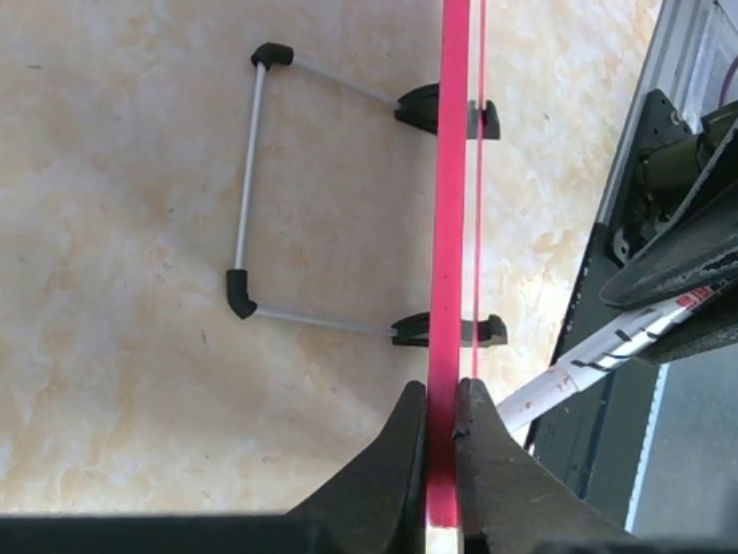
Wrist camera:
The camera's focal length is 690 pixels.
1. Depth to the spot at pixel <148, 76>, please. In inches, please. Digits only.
14.3
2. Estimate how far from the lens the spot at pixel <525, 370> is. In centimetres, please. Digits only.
48.3
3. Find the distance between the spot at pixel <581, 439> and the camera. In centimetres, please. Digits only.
50.1
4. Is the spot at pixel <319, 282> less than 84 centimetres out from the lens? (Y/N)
Y.
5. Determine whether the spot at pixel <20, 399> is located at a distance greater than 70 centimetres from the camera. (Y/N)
N.
